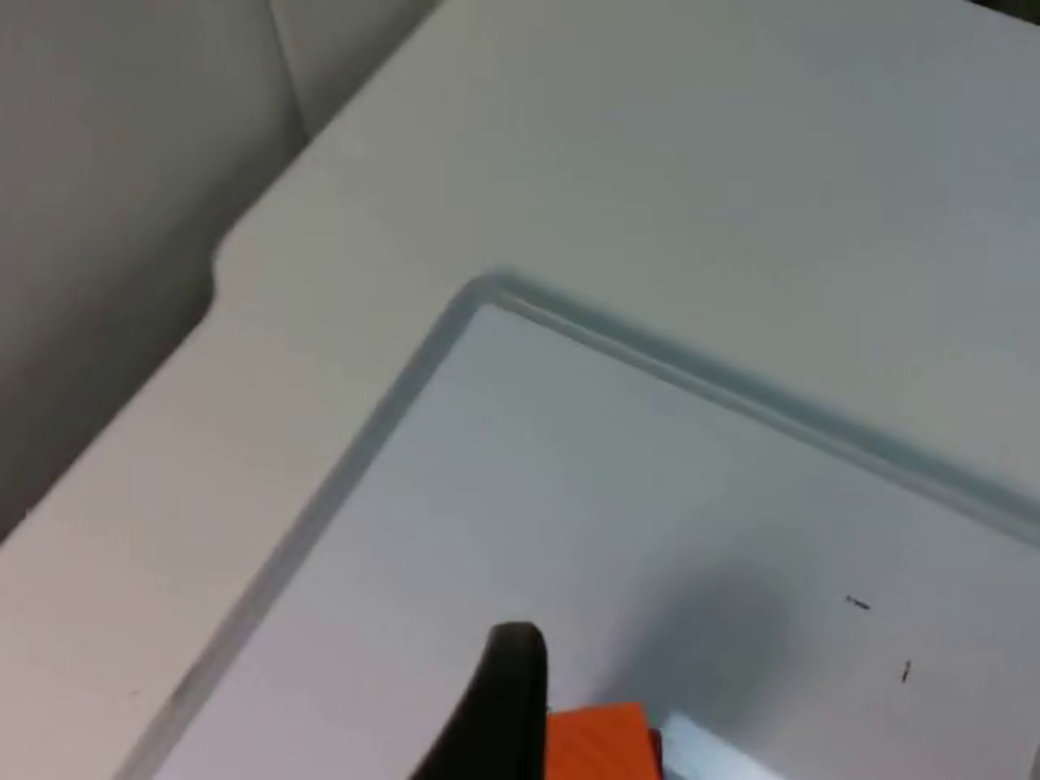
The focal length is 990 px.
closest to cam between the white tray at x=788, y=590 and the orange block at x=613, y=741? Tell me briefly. The orange block, it seems.
